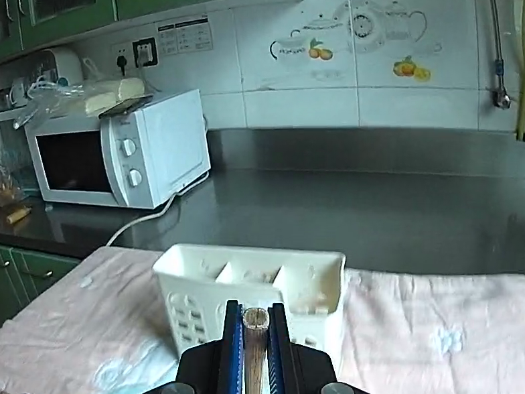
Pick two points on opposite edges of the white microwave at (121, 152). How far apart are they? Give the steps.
Actual span ≈ 24.6 cm
Endpoints: (111, 110), (134, 208)
Apparent span = √((134 - 111)² + (208 - 110)²) = 101 px
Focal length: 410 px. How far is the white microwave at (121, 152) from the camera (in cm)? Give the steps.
Depth = focal length × actual span / apparent span = 410 × 24.6 / 101 = 99.9 cm
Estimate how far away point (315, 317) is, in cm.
38.4
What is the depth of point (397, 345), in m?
0.470
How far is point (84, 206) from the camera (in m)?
1.096
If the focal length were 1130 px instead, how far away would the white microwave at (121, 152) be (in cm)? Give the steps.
Depth = focal length × actual span / apparent span = 1130 × 24.6 / 101 = 275.2 cm
